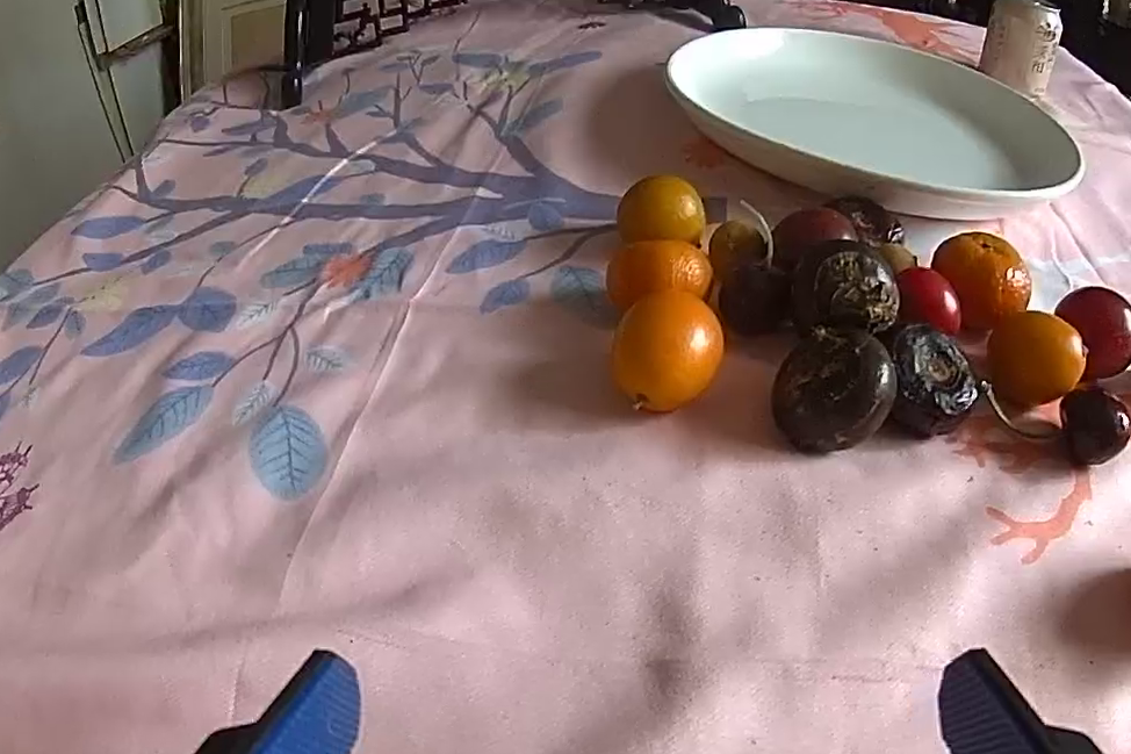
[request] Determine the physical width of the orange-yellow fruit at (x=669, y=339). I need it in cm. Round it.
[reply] 4 cm
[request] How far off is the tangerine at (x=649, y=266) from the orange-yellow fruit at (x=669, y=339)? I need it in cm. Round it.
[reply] 4 cm
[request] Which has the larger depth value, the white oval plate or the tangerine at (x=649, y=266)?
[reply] the white oval plate
